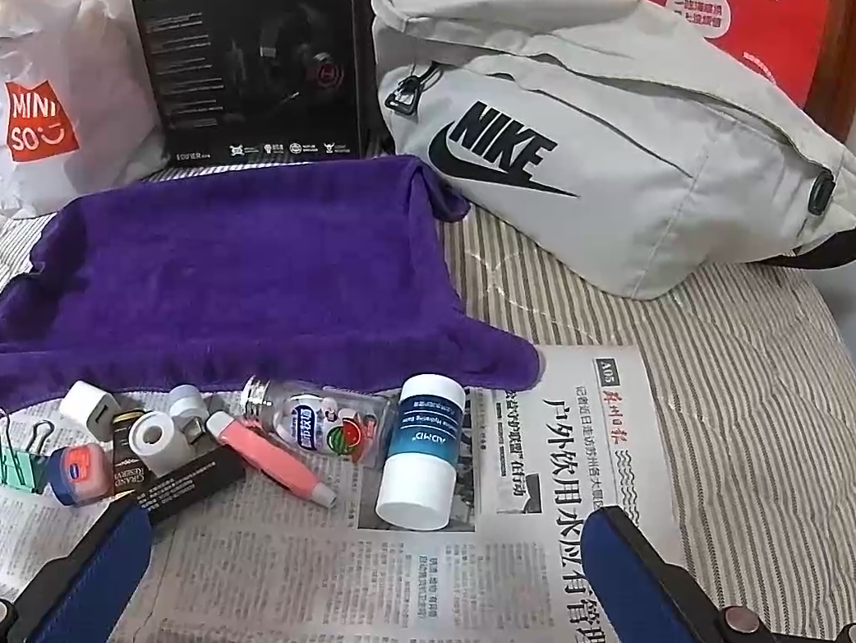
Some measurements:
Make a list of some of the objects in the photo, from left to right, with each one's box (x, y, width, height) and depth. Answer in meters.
1. white power adapter: [59, 382, 61, 61]; 0.272 m
2. white tape roll: [129, 412, 66, 65]; 0.260 m
3. pink tube: [206, 412, 130, 96]; 0.261 m
4. clear plastic jar: [242, 377, 150, 88]; 0.257 m
5. white and blue bottle: [376, 375, 90, 156]; 0.226 m

